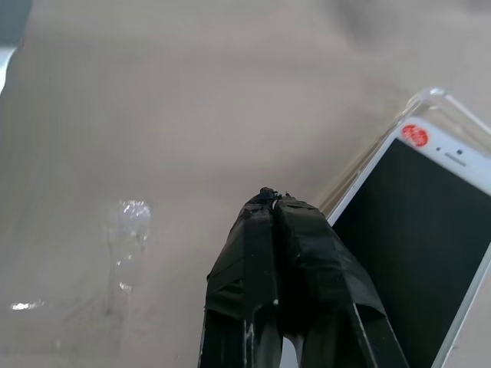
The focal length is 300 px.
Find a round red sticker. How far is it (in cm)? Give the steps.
Location: (413, 133)
Edge pixels: (404, 126), (427, 142)
Size in pixels = √((427 - 404)² + (142 - 126)²) = 28 px
Physical size ≈ 1.2 cm
Depth = focal length × physical size / size in pixels = 300 × 1.2 / 28 = 12.9 cm
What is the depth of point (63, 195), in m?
0.121
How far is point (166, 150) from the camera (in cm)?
12.9
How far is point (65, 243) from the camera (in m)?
0.116
